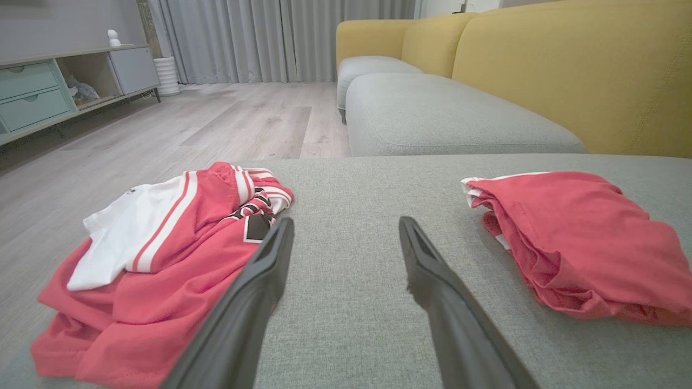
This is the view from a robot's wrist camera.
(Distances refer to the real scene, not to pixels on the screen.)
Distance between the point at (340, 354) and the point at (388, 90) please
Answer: roughly 101.0 cm
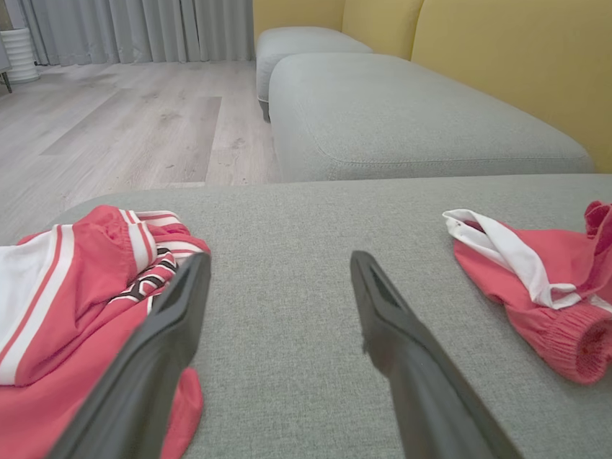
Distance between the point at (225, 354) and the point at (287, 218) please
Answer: roughly 17.7 cm
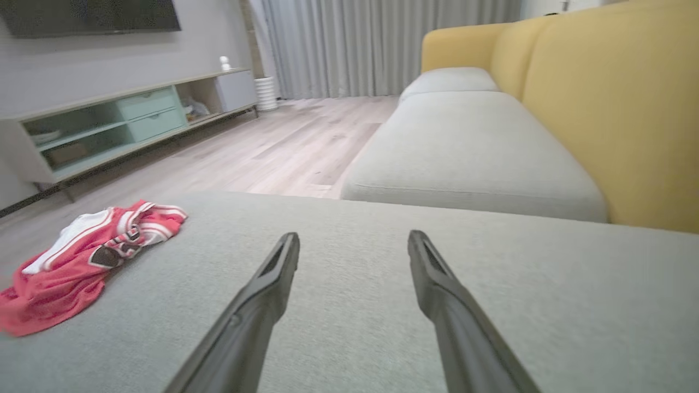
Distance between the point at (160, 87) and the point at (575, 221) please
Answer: roughly 249.9 cm
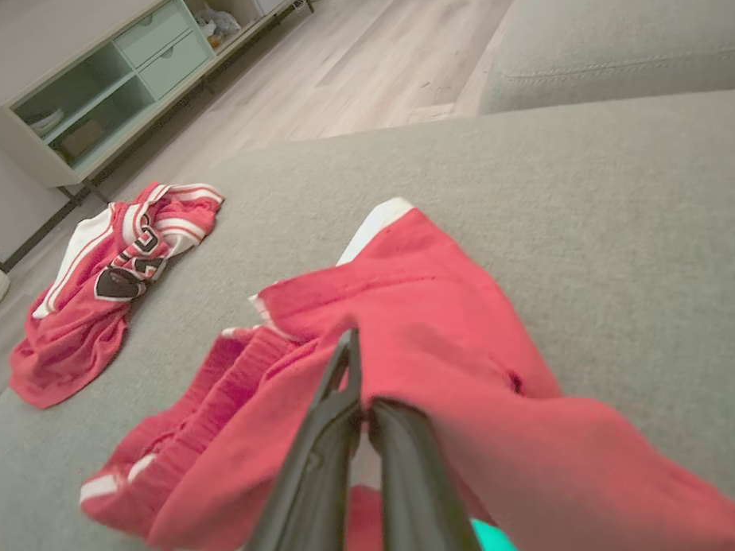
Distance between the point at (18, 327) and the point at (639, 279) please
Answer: roughly 181.1 cm
